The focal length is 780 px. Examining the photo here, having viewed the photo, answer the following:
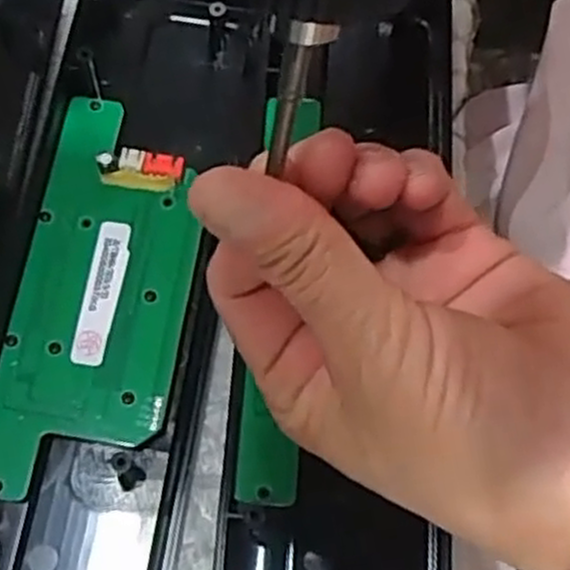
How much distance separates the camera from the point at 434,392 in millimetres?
154

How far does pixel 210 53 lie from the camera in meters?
0.297

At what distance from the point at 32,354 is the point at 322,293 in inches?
4.78

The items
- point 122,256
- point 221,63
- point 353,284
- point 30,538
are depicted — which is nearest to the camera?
point 353,284

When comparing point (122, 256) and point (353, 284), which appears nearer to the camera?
point (353, 284)

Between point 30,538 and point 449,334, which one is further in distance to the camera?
point 30,538

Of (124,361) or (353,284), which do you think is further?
(124,361)

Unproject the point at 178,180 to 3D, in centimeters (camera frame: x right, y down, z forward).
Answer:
(-3.6, -3.5, 26.3)

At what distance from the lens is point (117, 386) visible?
239mm

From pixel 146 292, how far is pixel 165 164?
44 mm

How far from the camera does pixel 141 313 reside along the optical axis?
249mm

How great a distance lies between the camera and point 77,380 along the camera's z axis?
238 millimetres

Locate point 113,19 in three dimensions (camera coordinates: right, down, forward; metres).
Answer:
(-0.064, -0.099, 0.294)

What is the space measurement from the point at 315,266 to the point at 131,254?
11.3cm

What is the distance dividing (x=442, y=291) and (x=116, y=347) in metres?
0.104

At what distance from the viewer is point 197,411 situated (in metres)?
0.248

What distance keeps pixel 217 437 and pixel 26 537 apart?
2.57 inches

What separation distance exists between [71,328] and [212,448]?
59 mm

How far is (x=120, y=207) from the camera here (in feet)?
0.856

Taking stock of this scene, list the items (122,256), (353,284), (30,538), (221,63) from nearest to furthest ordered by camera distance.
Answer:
(353,284), (30,538), (122,256), (221,63)

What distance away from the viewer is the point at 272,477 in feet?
0.763

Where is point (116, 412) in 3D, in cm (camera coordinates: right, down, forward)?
(-5.2, 3.9, 23.6)

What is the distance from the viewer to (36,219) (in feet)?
0.846
